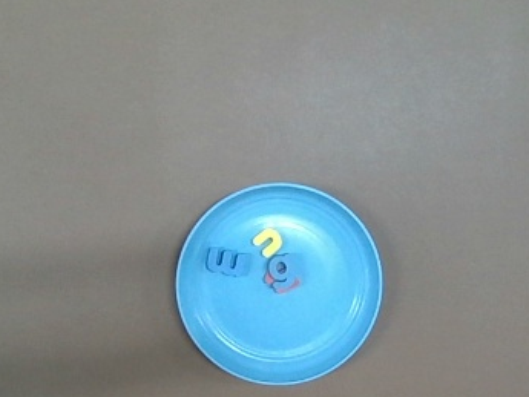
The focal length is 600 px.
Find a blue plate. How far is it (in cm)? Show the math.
Pixel: (281, 267)
Edge pixels: (177, 284), (381, 284)
Span in pixels = 381 − 177 = 204 px
True span ≈ 19.7 cm
Distance = focal length × true span ÷ span in pixels = 600 × 19.7 ÷ 204 = 57.9 cm
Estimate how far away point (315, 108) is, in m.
0.56
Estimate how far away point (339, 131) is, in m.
0.57
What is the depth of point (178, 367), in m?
0.61
